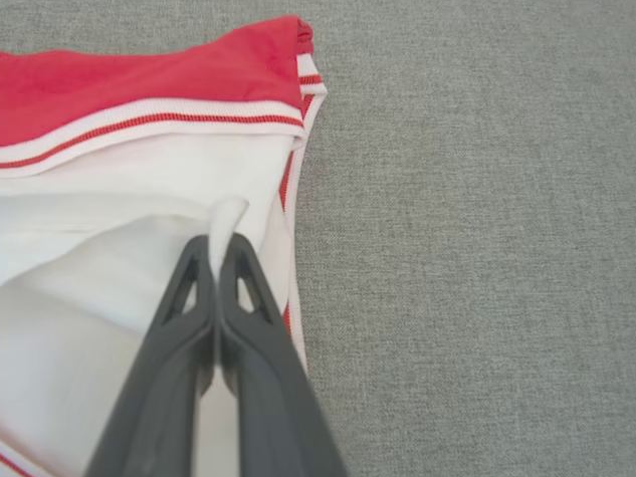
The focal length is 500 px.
Measured from the camera, the farther of the spot at (17, 216) and the spot at (373, 160) is the spot at (373, 160).
The distance between the lens and the spot at (521, 156) is 0.221 meters.
The scene depth at the spot at (149, 189) is 0.151 meters.
Between the spot at (141, 268) and the spot at (381, 213), the object deeper in the scene is the spot at (381, 213).
The distance from the camera to the spot at (95, 28) is 0.196 meters.
The vector from the spot at (381, 213) to the spot at (373, 160) has a length of 0.023 meters.
